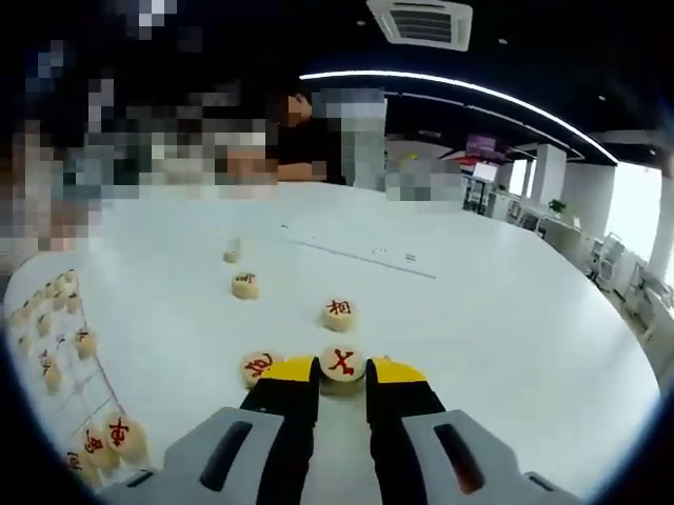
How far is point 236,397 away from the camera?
9.6 cm

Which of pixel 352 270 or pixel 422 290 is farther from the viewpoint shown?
pixel 352 270

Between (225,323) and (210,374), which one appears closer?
(210,374)

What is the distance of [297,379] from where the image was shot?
0.080 metres

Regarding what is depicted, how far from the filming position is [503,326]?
0.535 feet

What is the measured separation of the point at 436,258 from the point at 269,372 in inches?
10.79

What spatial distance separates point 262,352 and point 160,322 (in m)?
0.099

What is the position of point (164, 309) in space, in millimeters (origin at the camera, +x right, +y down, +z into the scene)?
(-153, 48, 143)

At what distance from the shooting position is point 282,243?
0.293m

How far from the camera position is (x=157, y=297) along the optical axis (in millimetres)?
154

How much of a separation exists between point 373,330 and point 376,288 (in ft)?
0.196

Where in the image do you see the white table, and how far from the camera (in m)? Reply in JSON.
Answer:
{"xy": [506, 316], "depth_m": 0.177}

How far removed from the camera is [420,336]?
15.7 cm

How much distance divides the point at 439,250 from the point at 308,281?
0.216 meters

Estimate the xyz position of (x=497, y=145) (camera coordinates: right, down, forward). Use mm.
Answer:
(1951, -1358, 2018)

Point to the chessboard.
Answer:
(74, 405)

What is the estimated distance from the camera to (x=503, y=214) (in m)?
3.987

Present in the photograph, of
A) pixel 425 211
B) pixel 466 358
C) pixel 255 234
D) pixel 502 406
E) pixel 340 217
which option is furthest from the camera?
pixel 425 211

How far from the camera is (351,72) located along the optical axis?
2928 mm
